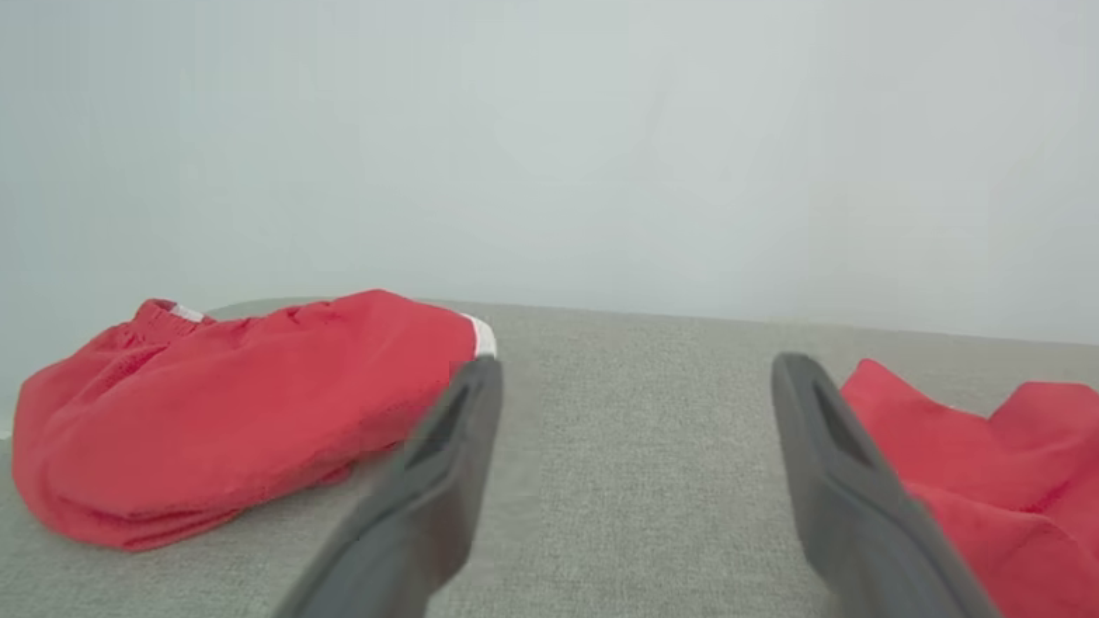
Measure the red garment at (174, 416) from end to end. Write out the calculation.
True size ≈ 18.8 cm
Opposite edges: (14, 479), (447, 310)
Size in the image = √((447 − 14)² + (479 − 310)²) = 465 px
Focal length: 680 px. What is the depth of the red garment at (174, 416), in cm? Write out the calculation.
Depth = focal length × true size ÷ size in the image = 680 × 18.8 ÷ 465 = 27.5 cm
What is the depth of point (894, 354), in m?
0.442
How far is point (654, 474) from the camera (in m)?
0.305
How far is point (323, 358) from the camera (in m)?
0.291
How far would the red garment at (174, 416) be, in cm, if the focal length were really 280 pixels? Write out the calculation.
Depth = focal length × true size ÷ size in the image = 280 × 18.8 ÷ 465 = 11.3 cm
